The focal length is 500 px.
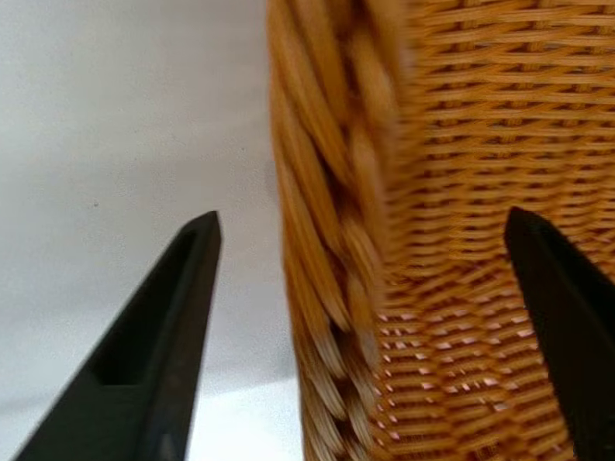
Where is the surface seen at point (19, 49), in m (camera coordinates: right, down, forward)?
(-0.068, -0.042, 0.122)

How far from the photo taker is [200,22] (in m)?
0.130

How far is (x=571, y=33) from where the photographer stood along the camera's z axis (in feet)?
0.522

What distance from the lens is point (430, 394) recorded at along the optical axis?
0.548ft

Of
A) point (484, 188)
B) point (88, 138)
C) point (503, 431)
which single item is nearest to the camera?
point (88, 138)

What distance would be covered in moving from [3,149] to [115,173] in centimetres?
2.7

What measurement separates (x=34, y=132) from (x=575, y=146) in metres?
0.181

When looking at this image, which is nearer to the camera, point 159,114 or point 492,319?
point 159,114

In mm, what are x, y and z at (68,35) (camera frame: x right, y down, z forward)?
(-57, -46, 123)

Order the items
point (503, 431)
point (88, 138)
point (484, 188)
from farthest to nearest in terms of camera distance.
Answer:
1. point (484, 188)
2. point (503, 431)
3. point (88, 138)

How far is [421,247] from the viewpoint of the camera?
190mm

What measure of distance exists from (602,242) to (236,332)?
164 millimetres

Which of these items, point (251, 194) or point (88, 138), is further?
point (251, 194)

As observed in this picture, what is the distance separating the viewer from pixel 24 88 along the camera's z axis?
127mm

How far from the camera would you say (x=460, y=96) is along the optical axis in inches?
6.31

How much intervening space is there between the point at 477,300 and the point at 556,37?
0.097 metres

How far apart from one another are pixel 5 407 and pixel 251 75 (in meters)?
0.150

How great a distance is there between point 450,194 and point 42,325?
0.148 m

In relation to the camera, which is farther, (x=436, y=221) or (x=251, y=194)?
(x=436, y=221)

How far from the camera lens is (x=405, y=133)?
16.2 cm

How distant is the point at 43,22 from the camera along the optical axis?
120 mm

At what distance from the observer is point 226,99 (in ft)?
0.470

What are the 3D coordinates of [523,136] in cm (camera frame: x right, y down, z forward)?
(7.8, -3.4, 17.7)
